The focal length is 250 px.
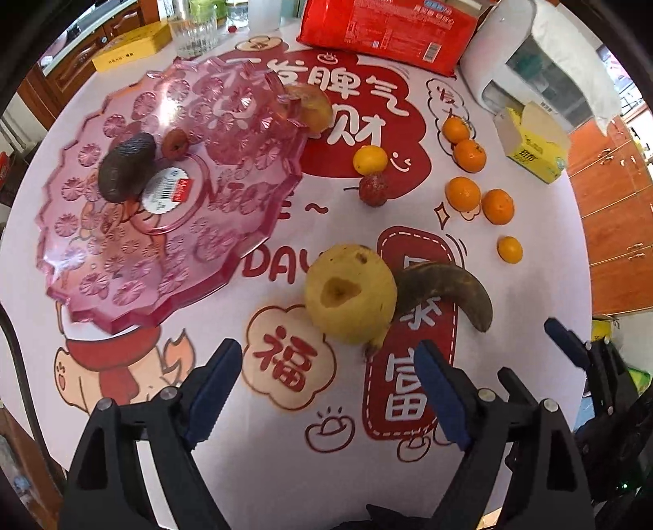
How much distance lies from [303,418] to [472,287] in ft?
0.64

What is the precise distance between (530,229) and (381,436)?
35.3cm

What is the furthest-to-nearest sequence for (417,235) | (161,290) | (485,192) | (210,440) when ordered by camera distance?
(485,192)
(417,235)
(210,440)
(161,290)

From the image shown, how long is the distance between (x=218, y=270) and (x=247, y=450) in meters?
0.17

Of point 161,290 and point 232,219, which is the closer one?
point 161,290

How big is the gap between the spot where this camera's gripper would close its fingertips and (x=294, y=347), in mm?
80

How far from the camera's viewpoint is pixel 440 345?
0.22m

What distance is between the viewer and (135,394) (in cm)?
16.7

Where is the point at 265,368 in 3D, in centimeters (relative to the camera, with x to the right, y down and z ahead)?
(-4.9, 7.7, 19.5)

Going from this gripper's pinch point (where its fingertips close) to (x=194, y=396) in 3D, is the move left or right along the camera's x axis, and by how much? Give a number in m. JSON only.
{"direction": "left", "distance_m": 0.045}

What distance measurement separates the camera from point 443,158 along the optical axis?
27.0 cm

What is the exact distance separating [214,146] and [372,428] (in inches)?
12.43

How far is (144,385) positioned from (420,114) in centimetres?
46.1

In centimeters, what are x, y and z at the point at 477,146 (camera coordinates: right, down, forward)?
(19.1, -16.3, 24.0)

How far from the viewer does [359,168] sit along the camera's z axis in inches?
8.98

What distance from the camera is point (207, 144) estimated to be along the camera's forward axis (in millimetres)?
215

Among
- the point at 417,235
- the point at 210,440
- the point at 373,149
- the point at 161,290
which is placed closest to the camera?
the point at 161,290

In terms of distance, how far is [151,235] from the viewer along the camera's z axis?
0.642ft

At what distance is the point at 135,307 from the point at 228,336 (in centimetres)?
8.4

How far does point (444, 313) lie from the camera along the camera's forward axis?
9.08 inches

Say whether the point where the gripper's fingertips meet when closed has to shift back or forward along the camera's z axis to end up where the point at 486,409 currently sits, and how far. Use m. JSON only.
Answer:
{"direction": "back", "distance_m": 0.068}

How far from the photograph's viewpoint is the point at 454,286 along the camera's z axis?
0.679 feet

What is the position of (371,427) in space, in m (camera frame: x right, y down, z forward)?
(0.043, 0.140, 0.199)

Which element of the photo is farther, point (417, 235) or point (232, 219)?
point (417, 235)

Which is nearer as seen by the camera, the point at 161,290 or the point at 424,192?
the point at 161,290

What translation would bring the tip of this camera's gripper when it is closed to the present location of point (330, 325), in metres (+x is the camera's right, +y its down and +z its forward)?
(0.004, -0.001, 0.040)

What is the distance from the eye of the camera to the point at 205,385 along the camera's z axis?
7.8 cm
